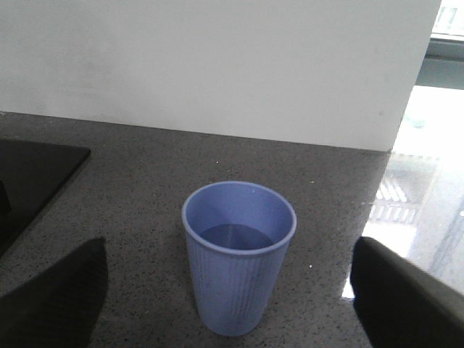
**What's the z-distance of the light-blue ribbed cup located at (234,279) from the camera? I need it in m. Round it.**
Somewhere near 0.24 m.

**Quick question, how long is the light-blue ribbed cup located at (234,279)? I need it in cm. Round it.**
My estimate is 12 cm.

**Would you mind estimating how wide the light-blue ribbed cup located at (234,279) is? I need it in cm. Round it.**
The light-blue ribbed cup located at (234,279): about 7 cm.

